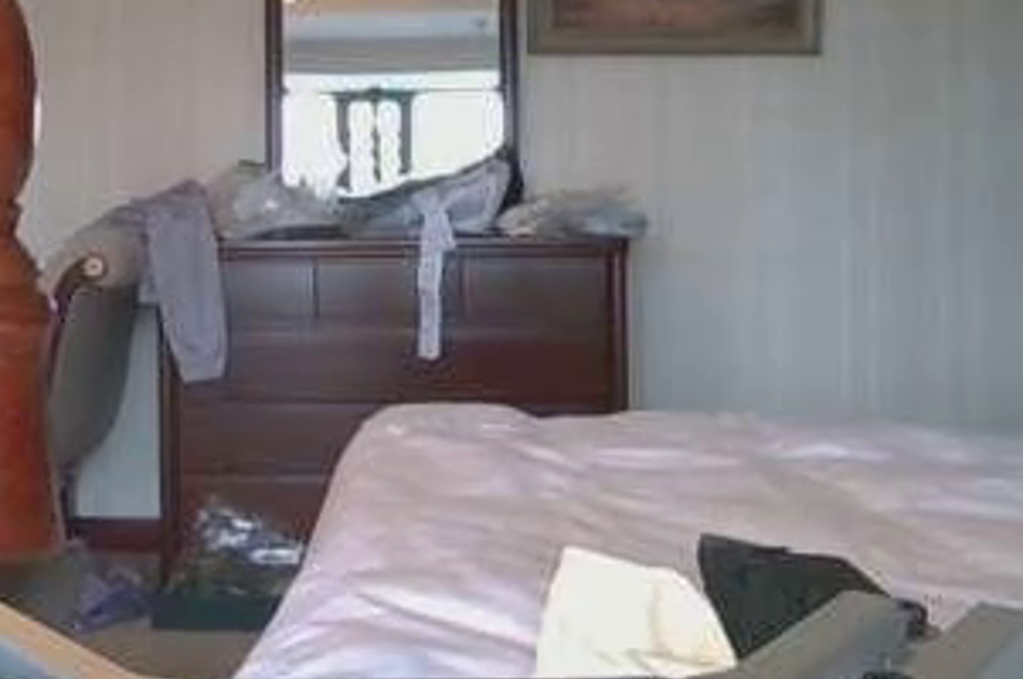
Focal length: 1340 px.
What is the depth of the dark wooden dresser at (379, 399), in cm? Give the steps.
True size ≈ 114.7 cm
Opposite edges: (159, 405), (625, 394)
Apparent size = √((625 - 159)² + (405 - 394)²) = 466 px
Distance = focal length × true size / apparent size = 1340 × 114.7 / 466 = 329.8 cm
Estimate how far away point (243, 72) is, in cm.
381.8
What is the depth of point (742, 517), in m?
1.150
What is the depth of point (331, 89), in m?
3.759
